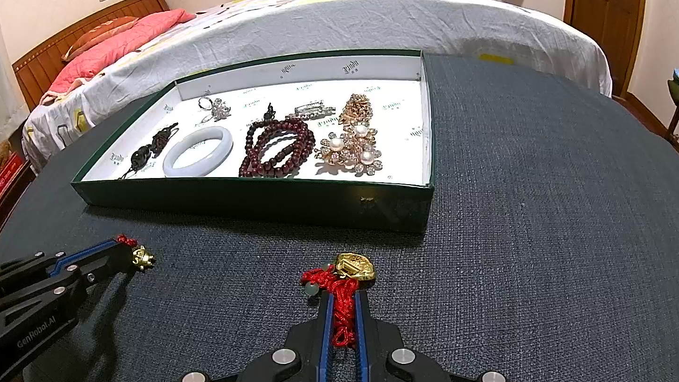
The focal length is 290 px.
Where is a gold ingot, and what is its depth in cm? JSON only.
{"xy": [355, 266], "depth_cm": 13.5}
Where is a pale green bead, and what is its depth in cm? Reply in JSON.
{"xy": [312, 288], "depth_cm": 13.4}
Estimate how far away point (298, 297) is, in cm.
13.6
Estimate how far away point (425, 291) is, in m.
0.130
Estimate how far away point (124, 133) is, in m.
0.255
